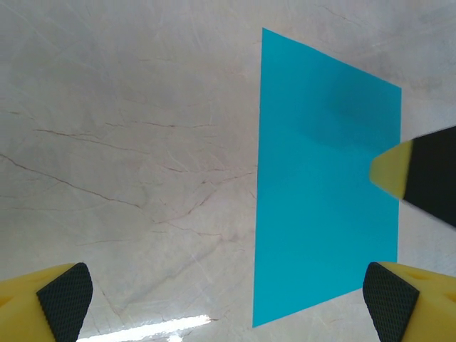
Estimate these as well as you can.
In camera coordinates, the layered teal paper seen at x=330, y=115 has a depth of 0.22 m.
The side-to-side move that centers the gripper on the layered teal paper is 0.09 m to the right.
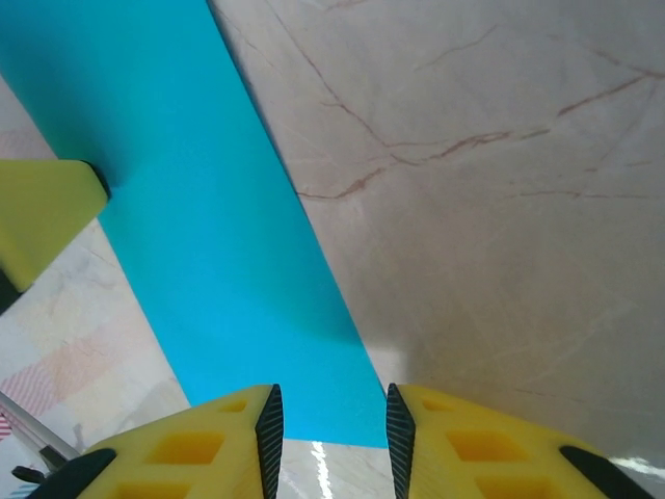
In camera coordinates, the layered teal paper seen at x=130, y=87 has a depth of 0.11 m.
The side-to-side move that centers the gripper on the layered teal paper is 0.05 m to the left.
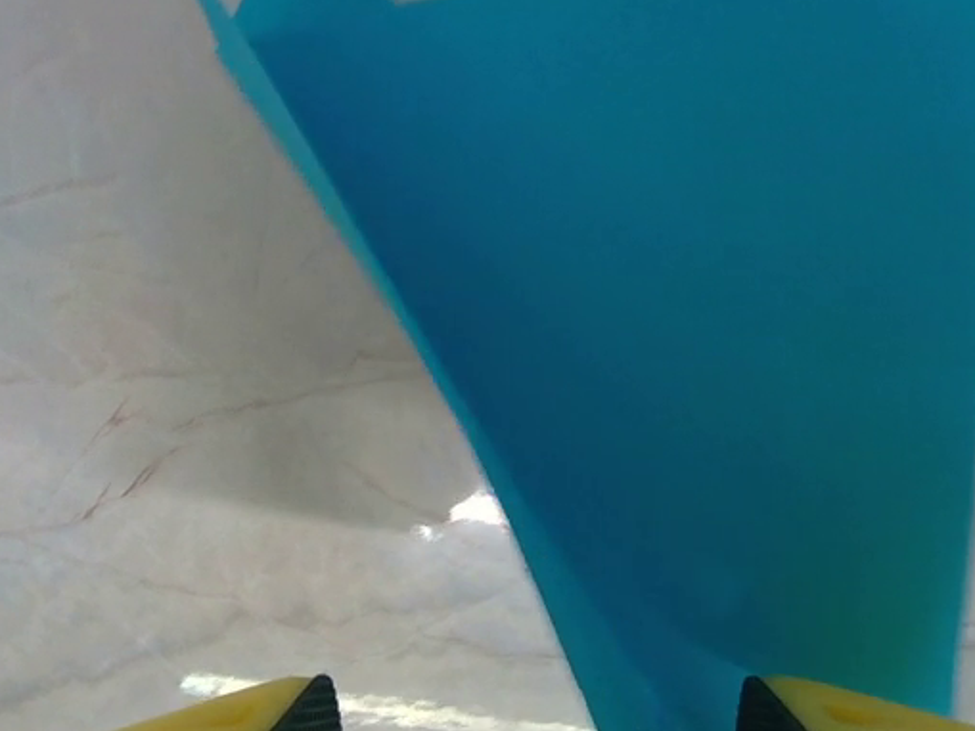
In camera coordinates, the layered teal paper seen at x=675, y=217 has a depth of 0.09 m.
